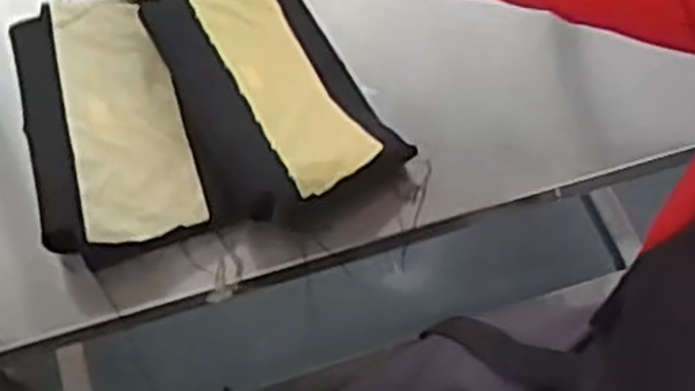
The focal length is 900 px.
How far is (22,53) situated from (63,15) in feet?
0.15

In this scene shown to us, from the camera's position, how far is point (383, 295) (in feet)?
3.91

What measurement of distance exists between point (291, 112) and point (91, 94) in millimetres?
166

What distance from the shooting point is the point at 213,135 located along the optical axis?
2.394 ft

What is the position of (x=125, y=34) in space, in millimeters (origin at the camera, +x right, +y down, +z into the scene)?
(-188, -137, 772)

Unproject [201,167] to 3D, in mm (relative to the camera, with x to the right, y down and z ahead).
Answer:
(-117, -22, 730)

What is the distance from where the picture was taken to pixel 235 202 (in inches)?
27.84

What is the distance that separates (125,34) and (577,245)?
2.294 ft

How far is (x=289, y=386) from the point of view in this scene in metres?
0.98

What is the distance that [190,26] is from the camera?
74.8 cm

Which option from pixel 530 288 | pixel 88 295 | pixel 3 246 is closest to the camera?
pixel 88 295

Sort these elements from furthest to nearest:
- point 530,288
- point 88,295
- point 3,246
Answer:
1. point 530,288
2. point 3,246
3. point 88,295

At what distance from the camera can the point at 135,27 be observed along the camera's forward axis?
772mm

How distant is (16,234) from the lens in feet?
2.70

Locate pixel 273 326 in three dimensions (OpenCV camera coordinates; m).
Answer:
(-0.095, 0.168, 1.162)

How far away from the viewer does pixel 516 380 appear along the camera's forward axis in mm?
503

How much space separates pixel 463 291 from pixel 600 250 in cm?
19.5

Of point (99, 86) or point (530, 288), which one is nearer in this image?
point (99, 86)

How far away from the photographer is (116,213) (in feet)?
2.25

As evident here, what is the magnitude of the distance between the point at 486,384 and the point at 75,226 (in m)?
0.33

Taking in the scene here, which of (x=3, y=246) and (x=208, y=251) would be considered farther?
(x=3, y=246)

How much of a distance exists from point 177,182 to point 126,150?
51mm

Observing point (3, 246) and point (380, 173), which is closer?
point (380, 173)
